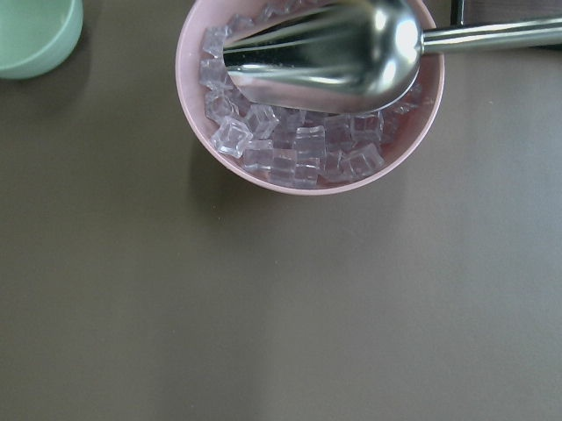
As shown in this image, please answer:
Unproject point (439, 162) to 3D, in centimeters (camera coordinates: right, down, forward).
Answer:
(14.9, -4.4, 38.4)

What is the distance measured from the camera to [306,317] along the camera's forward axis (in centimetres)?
36.3

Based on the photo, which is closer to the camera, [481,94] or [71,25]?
[71,25]

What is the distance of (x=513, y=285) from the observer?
36.6cm

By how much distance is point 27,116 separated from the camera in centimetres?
39.2

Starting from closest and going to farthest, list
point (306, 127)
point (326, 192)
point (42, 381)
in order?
point (326, 192)
point (306, 127)
point (42, 381)

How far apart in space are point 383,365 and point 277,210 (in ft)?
0.546

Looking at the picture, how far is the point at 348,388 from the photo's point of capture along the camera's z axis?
0.354m

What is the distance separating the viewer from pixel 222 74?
327mm

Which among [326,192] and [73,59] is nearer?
[326,192]

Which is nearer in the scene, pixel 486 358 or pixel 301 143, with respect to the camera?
pixel 301 143

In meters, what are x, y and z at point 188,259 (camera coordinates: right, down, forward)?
(-0.086, 0.046, 0.371)

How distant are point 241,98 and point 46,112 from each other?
8.06 inches

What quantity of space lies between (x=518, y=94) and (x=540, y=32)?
0.368 ft

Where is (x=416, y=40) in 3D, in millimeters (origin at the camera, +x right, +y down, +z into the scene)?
(94, -117, 282)

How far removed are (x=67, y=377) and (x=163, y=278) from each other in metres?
0.119

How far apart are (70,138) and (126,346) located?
203 millimetres

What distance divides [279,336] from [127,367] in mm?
136

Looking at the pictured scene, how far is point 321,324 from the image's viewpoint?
0.362m

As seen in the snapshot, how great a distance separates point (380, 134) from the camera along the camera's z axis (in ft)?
1.087

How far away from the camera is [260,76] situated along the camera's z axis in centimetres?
31.4

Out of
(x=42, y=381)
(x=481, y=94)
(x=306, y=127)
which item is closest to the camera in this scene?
(x=306, y=127)

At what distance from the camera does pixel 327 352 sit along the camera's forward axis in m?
0.358
